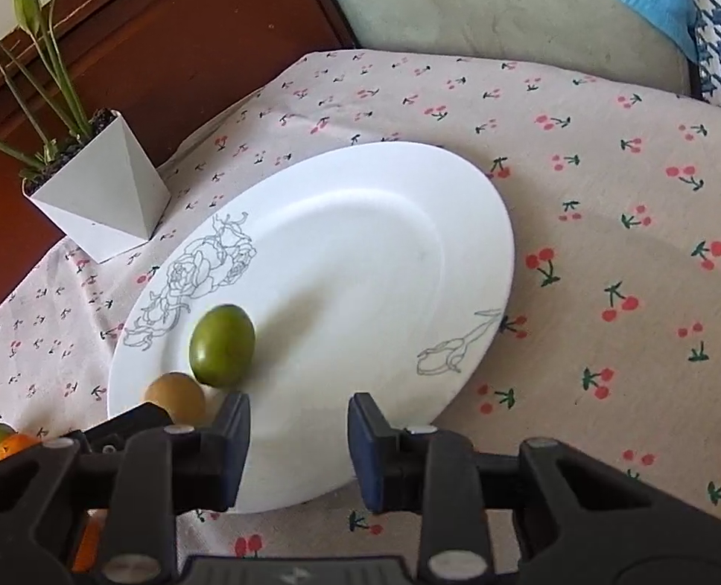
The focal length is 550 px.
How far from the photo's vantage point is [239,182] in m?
0.38

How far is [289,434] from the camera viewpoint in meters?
0.20

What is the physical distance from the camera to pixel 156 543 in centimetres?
6.0

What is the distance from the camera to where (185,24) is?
412 millimetres

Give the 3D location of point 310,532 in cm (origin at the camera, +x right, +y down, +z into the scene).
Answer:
(-1.5, 8.3, 17.9)

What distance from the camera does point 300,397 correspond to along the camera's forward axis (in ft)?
0.71

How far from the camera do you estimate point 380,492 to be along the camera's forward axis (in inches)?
3.80

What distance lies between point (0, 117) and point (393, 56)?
31.4 cm

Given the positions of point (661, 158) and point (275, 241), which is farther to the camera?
point (275, 241)

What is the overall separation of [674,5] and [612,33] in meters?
0.04

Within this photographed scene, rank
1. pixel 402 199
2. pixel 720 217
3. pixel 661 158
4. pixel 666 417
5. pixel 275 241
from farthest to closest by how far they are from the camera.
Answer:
pixel 275 241
pixel 402 199
pixel 661 158
pixel 720 217
pixel 666 417

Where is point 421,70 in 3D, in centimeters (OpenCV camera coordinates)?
(4.5, -15.1, 35.9)

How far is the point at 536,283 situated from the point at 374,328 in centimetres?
6.7

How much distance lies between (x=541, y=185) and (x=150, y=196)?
279mm

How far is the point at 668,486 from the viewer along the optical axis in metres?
0.14

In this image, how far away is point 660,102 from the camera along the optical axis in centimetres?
23.5

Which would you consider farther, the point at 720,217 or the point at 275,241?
the point at 275,241

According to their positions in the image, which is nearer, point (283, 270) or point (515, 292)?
point (515, 292)

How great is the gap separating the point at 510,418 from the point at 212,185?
29.5 cm

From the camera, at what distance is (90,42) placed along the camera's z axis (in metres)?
0.37

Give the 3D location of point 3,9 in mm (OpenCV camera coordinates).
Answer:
(-504, -412, 601)

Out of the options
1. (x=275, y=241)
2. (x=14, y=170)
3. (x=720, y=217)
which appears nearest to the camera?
(x=720, y=217)

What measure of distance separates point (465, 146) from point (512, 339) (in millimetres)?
124
